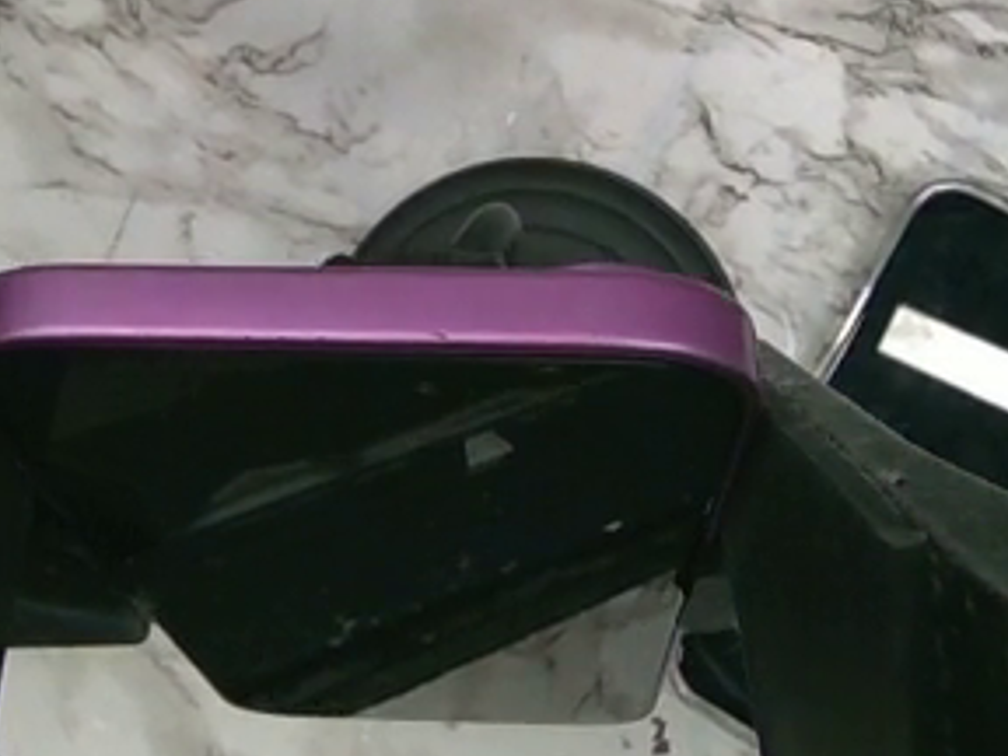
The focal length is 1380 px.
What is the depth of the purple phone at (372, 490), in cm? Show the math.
Actual span ≈ 6.7 cm
Endpoints: (43, 490), (719, 490)
Apparent span = 719 − 43 = 676 px
Depth = focal length × actual span ÷ apparent span = 1380 × 6.7 ÷ 676 = 13.7 cm
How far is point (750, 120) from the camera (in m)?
0.372
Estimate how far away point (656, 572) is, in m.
0.152
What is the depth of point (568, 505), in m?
0.135
